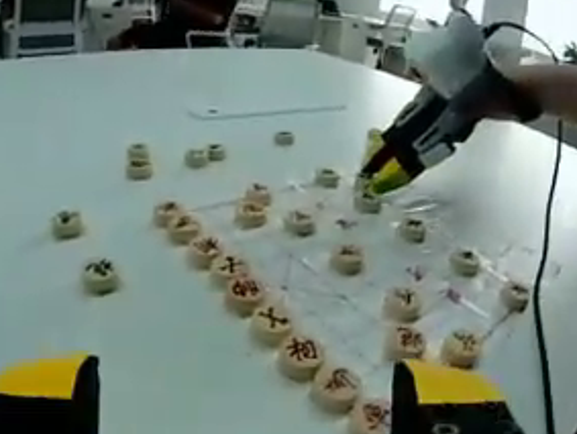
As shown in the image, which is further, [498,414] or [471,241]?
[471,241]

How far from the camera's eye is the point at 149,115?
0.589 meters

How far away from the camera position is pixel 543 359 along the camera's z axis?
0.260 metres

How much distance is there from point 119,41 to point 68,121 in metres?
2.471

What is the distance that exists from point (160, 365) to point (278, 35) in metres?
3.214

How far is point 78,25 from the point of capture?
2.285 metres

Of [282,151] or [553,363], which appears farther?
[282,151]

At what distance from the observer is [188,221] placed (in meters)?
0.343

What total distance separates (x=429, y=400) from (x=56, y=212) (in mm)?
341

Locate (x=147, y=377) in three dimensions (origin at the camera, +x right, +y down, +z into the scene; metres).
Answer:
(-0.074, 0.090, 0.216)

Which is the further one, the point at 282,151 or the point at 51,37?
the point at 51,37

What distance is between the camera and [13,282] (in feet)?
0.829

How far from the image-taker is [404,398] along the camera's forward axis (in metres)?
0.101

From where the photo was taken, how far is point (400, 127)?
45.2 centimetres

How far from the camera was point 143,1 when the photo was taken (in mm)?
3073

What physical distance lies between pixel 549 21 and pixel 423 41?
4.476m

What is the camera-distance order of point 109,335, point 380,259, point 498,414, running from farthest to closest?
point 380,259 → point 109,335 → point 498,414

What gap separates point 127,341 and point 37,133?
377 millimetres

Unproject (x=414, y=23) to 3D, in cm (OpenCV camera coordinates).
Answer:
(151.8, -216.9, 445.7)

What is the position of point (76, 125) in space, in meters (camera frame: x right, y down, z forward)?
(-0.283, -0.120, 0.517)

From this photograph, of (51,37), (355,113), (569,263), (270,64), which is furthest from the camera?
(51,37)

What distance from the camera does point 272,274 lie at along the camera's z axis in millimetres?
317

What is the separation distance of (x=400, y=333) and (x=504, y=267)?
165mm
